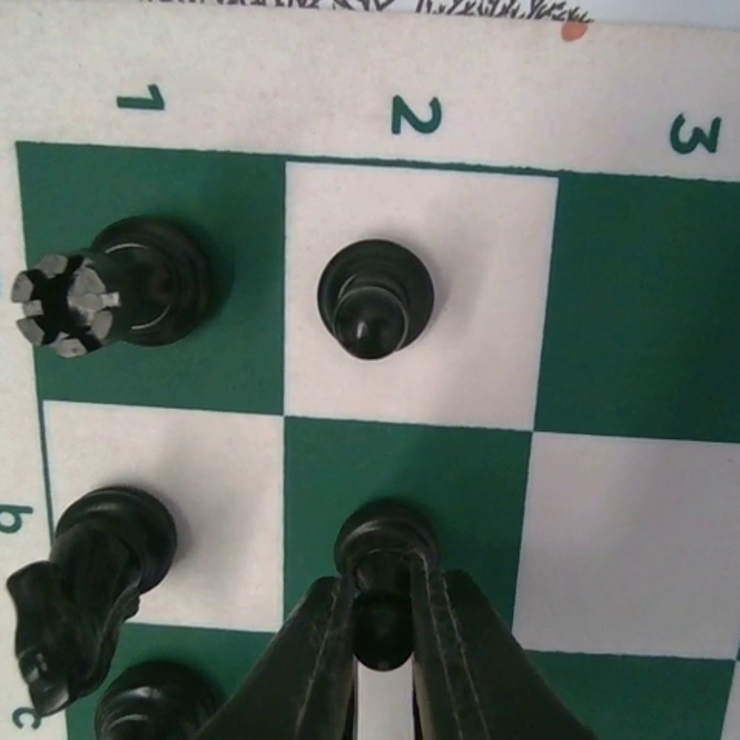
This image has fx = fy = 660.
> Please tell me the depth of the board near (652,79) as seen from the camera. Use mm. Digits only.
87
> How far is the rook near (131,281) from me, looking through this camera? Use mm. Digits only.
76
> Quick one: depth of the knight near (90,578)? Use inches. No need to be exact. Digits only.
3
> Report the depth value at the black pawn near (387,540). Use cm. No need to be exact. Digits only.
10
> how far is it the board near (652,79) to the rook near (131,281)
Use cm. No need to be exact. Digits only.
7
